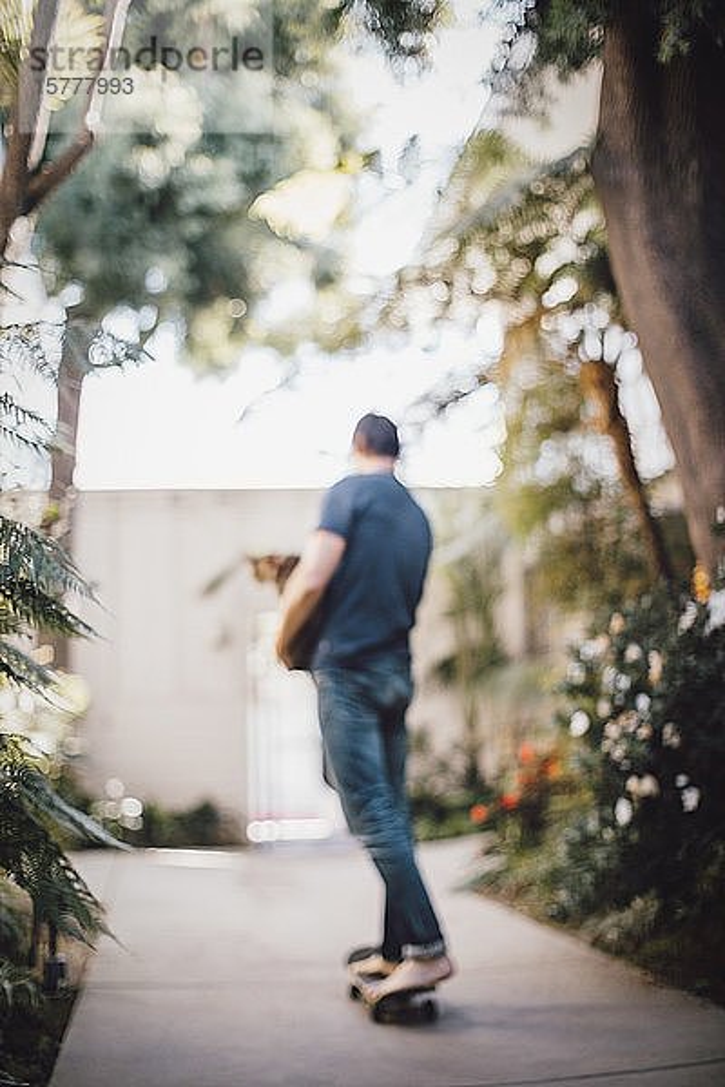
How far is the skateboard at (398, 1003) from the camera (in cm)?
281.8
